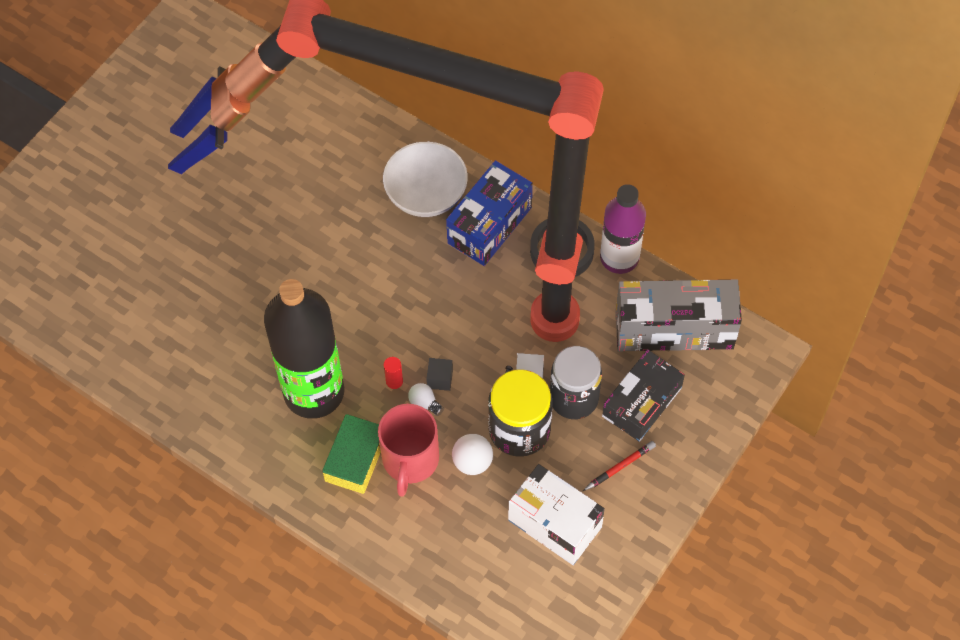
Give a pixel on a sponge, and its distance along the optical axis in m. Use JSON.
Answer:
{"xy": [353, 454], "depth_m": 2.443}

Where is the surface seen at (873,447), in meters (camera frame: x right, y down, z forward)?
(0.750, 0.243, 3.372)

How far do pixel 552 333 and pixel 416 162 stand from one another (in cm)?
35.8

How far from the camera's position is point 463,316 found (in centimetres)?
258.1

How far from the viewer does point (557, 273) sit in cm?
238.2

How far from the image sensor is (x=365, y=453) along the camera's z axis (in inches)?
96.19

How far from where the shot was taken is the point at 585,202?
10.474 feet

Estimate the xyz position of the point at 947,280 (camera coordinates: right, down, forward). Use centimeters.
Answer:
(93.3, -7.9, 353.2)

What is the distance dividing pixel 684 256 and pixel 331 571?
870 mm

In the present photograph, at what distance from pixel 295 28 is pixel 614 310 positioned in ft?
2.25

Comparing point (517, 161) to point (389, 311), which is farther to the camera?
point (517, 161)

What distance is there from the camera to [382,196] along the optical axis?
267.3 cm

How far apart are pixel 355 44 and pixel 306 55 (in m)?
0.08

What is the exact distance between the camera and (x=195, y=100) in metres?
2.35

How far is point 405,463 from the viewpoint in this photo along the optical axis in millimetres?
2392

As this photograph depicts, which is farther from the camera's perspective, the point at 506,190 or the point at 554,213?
the point at 506,190

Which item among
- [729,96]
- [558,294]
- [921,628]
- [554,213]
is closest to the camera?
[554,213]

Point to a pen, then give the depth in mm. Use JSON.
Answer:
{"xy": [621, 465], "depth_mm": 2463}

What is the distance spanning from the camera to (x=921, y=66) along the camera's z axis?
2.34m
